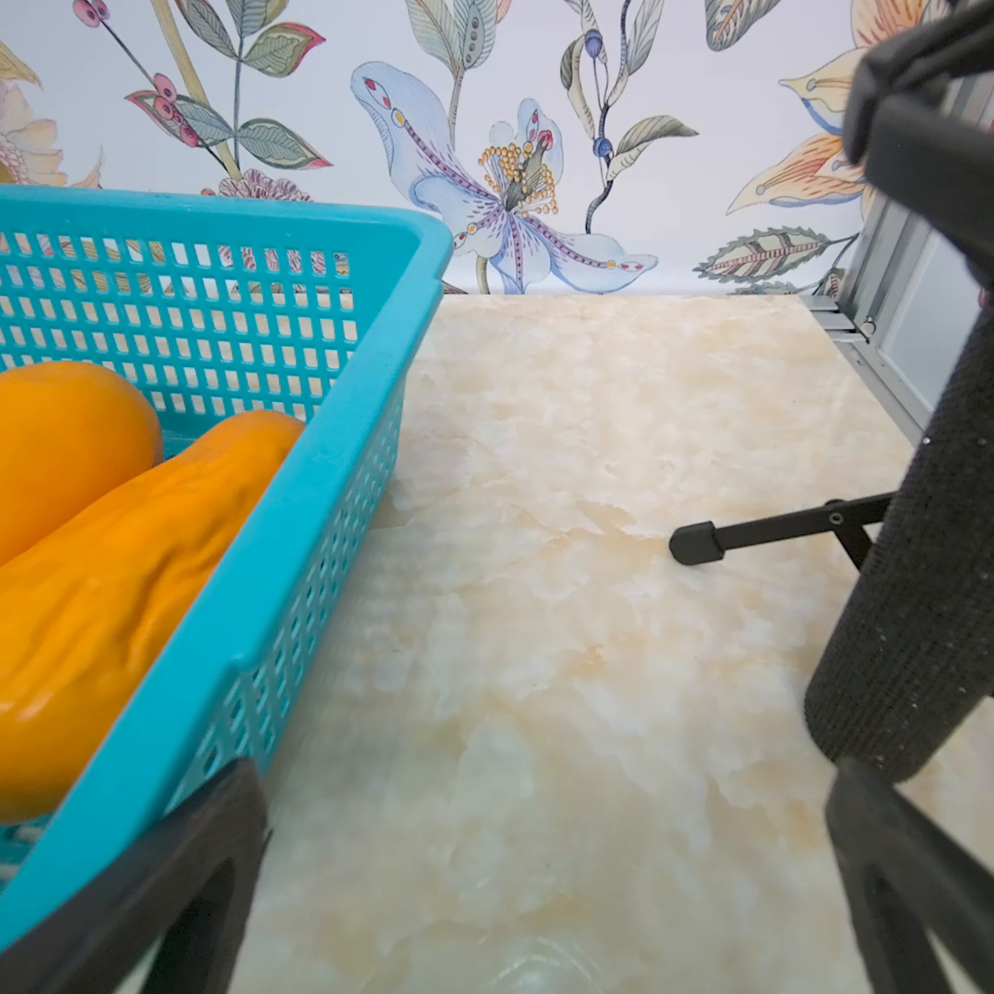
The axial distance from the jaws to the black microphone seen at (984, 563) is 46 mm.
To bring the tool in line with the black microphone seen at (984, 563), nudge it right.
